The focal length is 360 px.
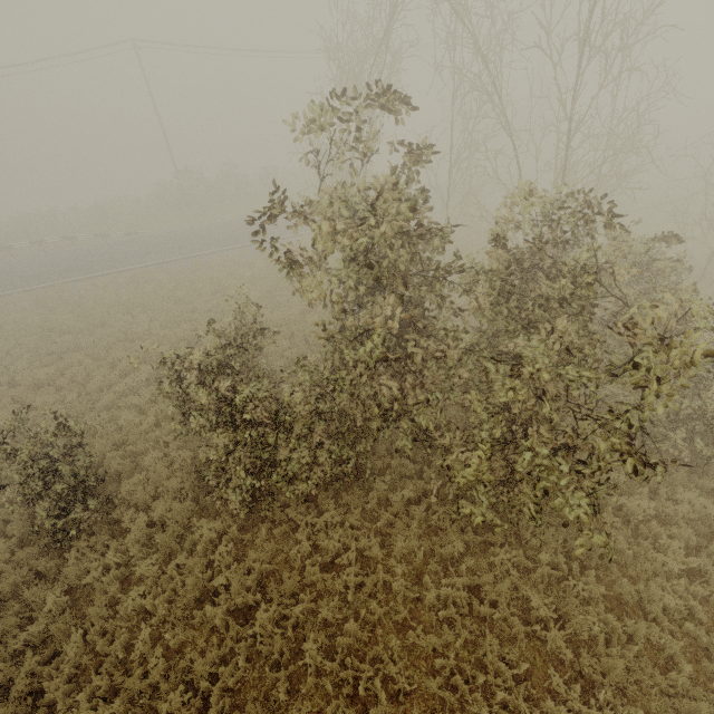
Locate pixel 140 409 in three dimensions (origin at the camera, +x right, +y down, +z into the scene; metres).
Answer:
(-7.36, 1.80, 12.11)

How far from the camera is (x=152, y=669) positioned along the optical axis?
6180 millimetres

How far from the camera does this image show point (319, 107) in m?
5.95

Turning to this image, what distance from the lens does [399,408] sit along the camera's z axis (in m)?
6.83

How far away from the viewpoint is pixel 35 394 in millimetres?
12766

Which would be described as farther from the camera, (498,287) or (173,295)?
(173,295)

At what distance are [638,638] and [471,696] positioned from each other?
3071 millimetres

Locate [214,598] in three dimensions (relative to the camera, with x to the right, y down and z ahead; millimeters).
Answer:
(-2791, 4739, 7004)

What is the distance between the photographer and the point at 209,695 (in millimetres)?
6113

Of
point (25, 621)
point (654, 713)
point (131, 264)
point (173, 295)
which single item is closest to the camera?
point (654, 713)

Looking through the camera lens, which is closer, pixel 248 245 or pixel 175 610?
pixel 175 610

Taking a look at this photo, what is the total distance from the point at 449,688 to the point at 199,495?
6.76 metres

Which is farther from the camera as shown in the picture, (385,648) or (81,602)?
(81,602)

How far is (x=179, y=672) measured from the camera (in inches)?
252

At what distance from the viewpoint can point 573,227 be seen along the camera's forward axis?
20.6 ft

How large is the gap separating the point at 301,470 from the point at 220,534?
279 cm

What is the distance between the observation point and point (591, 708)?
5.33 m

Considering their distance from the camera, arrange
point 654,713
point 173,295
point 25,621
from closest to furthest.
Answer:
point 654,713, point 25,621, point 173,295

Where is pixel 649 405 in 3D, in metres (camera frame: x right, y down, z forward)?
(3.87, 0.64, 4.72)
